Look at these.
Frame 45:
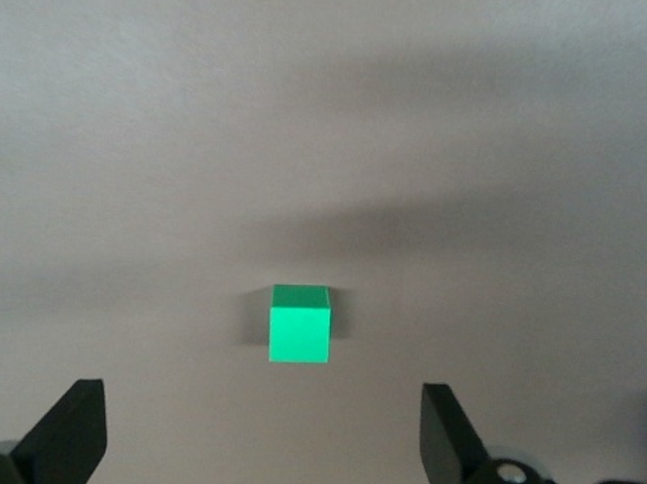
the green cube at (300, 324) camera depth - 0.31 metres
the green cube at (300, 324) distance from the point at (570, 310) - 0.18 metres
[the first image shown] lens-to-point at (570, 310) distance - 0.35 metres
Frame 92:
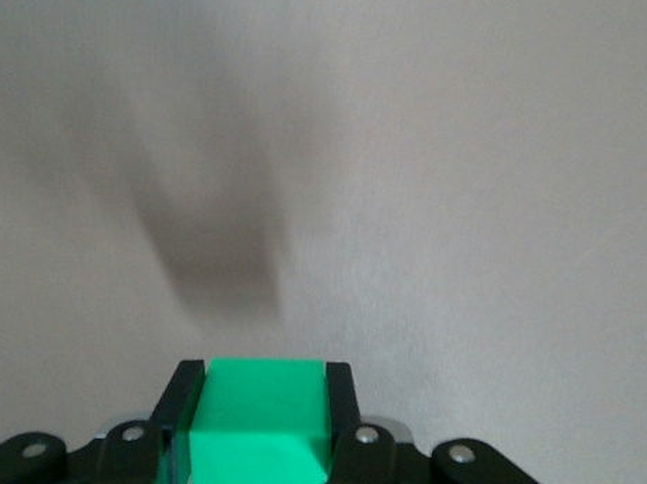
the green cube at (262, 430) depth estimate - 0.13 metres
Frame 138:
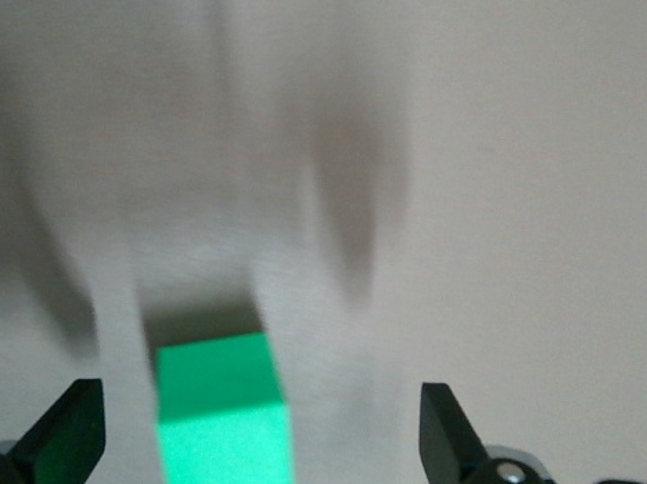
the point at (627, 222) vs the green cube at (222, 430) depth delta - 0.06 metres
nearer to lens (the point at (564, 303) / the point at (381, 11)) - the point at (381, 11)
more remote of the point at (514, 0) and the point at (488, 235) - the point at (488, 235)
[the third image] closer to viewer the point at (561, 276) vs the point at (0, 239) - the point at (0, 239)
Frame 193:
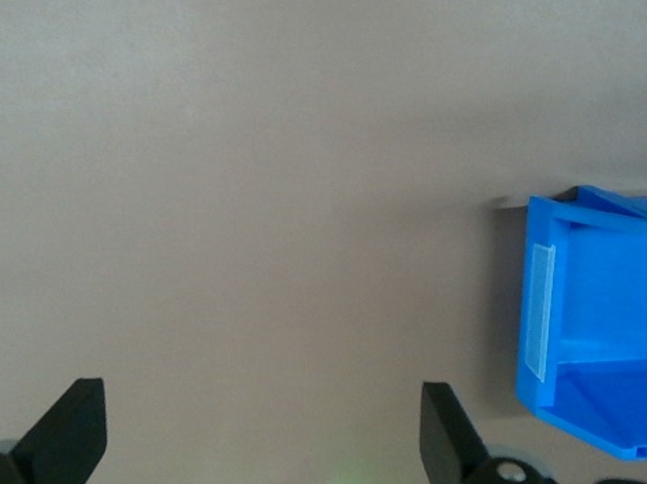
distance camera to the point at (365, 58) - 0.56 metres
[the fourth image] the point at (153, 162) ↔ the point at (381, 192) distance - 0.26 metres
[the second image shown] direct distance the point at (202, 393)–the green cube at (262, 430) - 0.02 metres
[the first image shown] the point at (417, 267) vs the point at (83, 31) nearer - the point at (83, 31)
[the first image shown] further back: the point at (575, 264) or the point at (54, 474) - the point at (575, 264)
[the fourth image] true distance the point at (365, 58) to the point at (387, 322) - 0.30 metres
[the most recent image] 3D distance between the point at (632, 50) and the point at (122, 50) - 0.54 metres
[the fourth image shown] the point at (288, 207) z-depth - 0.60 metres
